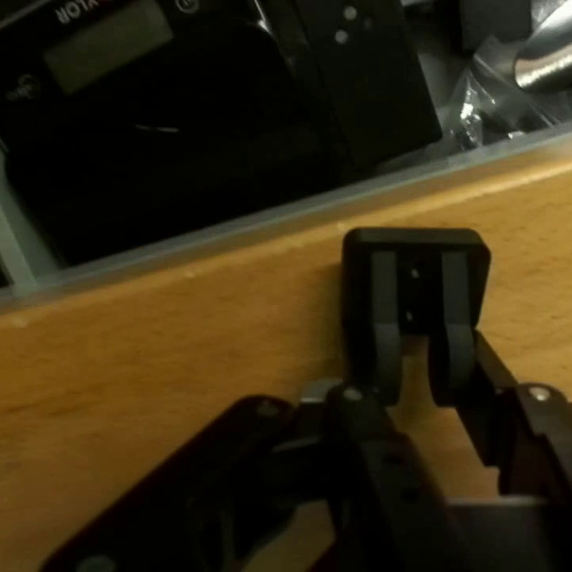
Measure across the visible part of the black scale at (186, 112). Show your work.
Physical span ≈ 20.1 cm
Opposite edges: (6, 149), (405, 29)
Apparent span = sqrt((405 - 6)^2 + (149 - 29)^2) = 417 px
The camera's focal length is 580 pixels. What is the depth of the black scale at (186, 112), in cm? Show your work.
Depth = focal length * physical span / apparent span = 580 * 20.1 / 417 = 28.0 cm
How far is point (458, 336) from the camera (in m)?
0.153
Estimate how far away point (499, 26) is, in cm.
26.1
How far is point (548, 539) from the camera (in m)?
0.088
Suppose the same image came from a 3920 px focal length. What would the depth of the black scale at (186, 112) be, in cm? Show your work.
Depth = focal length * physical span / apparent span = 3920 * 20.1 / 417 = 188.9 cm
